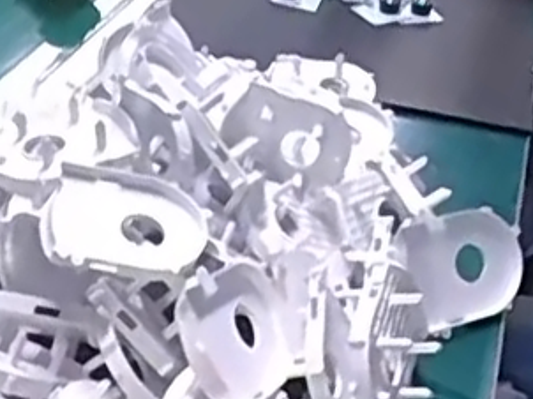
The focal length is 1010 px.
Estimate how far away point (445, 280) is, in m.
0.60
